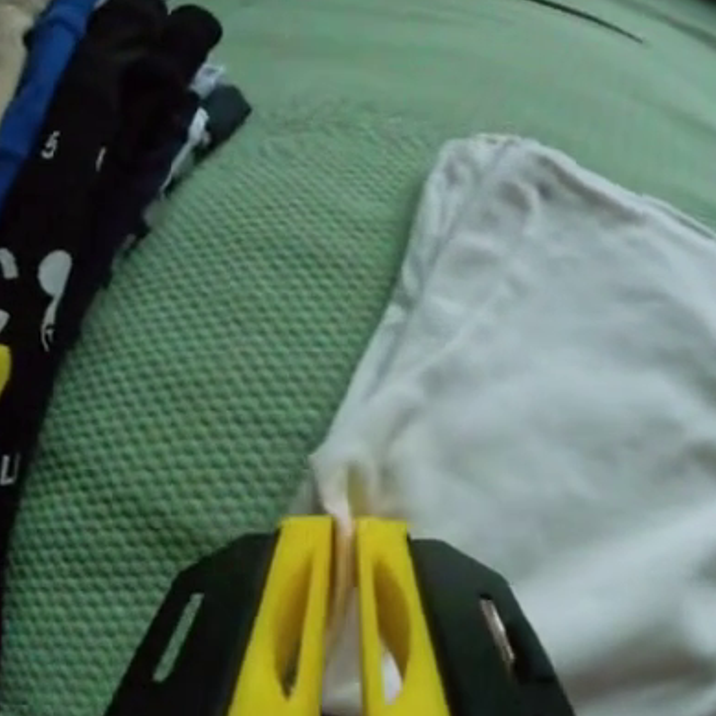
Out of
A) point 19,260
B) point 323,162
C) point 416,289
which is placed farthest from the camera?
point 323,162

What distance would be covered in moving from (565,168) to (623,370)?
0.12m

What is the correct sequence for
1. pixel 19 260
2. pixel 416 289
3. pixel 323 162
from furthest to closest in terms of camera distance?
pixel 323 162 → pixel 416 289 → pixel 19 260

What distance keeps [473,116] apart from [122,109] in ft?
0.81

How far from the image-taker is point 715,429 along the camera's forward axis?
0.709 feet

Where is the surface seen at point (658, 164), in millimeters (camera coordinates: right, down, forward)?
(222, -163, 363)

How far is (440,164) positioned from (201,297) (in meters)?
0.15

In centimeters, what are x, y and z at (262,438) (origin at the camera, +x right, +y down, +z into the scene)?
(-4.3, 3.5, 22.8)

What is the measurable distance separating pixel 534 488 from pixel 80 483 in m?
0.21

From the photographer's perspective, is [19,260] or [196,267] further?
[196,267]

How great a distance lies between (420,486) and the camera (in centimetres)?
19.9

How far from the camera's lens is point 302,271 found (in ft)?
0.92

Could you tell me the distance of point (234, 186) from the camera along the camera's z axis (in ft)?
1.06

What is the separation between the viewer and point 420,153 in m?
0.34

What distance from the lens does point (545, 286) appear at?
0.26 metres

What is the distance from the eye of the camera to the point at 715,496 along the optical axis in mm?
204

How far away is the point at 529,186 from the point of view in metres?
0.28

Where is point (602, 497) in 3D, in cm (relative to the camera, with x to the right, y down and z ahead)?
(10.9, 5.5, 20.7)

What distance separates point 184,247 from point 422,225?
0.13 m

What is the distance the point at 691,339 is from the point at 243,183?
268 millimetres

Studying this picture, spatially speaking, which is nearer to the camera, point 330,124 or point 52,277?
point 52,277

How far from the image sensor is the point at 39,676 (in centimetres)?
17.9
